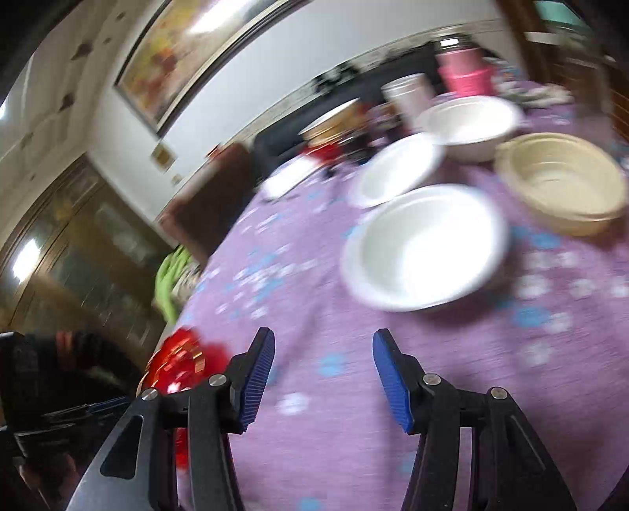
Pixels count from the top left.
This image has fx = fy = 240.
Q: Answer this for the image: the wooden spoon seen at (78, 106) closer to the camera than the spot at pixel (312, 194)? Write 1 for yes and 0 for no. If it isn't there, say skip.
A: skip
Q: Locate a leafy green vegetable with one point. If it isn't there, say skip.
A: skip
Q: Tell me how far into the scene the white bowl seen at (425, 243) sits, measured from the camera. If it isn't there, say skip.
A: 8.5 inches
